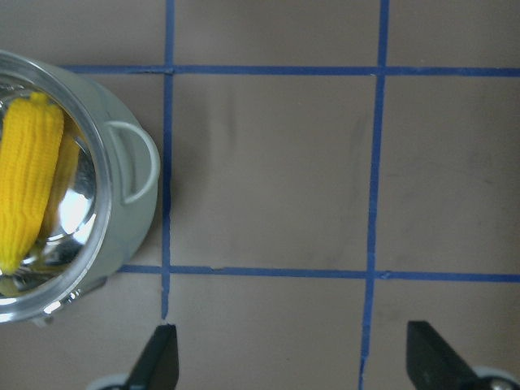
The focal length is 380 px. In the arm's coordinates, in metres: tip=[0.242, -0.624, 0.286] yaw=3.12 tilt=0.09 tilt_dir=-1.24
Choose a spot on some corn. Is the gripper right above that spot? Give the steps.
Corn: pixel (33, 122)
Going straight down, the gripper lands at: (281, 240)
Offset right in the picture ≈ -0.231 m
Offset up in the picture ≈ 0.127 m
Picture right, in the arm's axes = (cos(yaw), sin(yaw)) = (cos(3.12), sin(3.12)) = (-1.000, 0.022)
Picture up, in the arm's axes = (-sin(yaw), cos(yaw)) = (-0.022, -1.000)
Move = offset right × picture right + offset up × picture up = -0.231 × (-1.000, 0.022) + 0.127 × (-0.022, -1.000) = (0.228, -0.132) m
Target = tip + move = (0.242, -0.624) + (0.228, -0.132) = (0.470, -0.756) m
Length of the move = √(0.228² + (-0.132)²) = 0.263 m
Lined up (within 0.02 m)? 0.263 ≥ 0.02, so no
